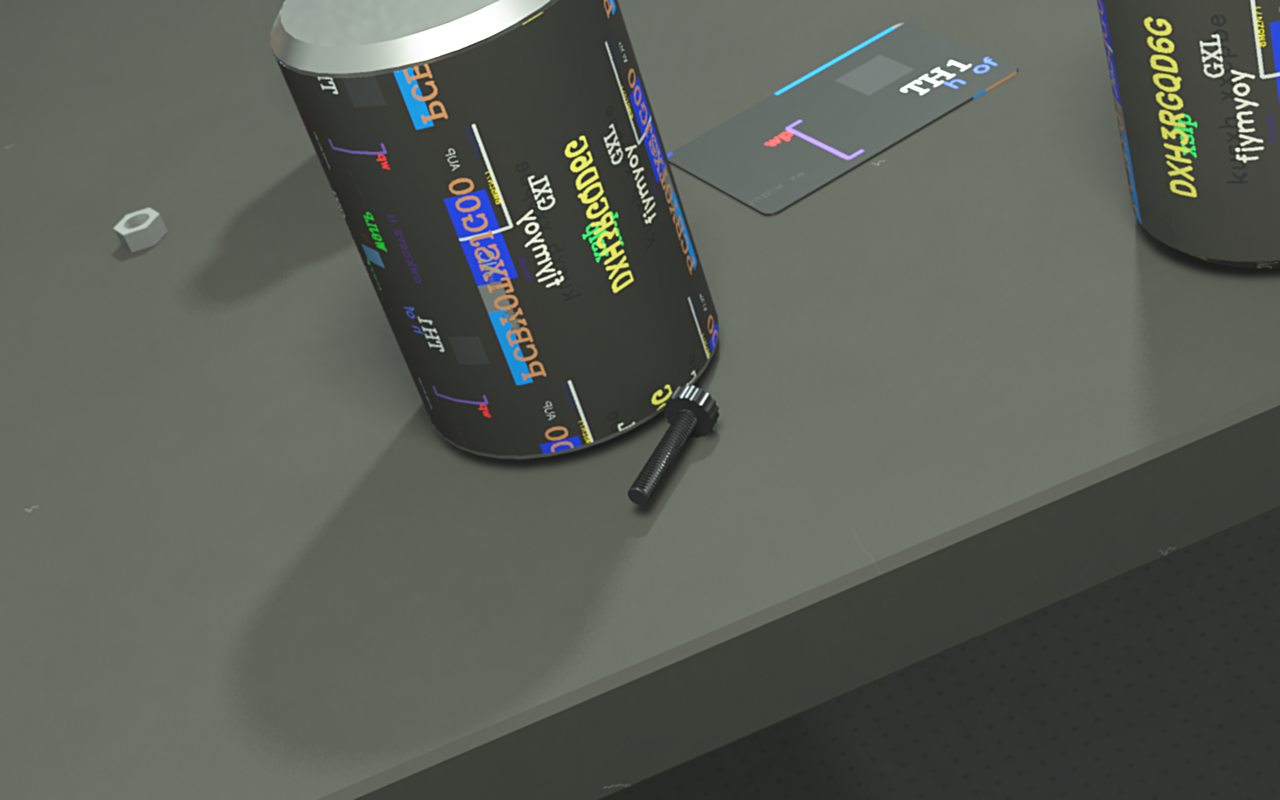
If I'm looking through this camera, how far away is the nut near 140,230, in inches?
24.5 inches.

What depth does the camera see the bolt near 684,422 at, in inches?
18.2 inches.

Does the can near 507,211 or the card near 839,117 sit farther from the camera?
The card.

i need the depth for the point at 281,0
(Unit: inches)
29.9 inches.

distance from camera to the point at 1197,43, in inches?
16.8 inches.

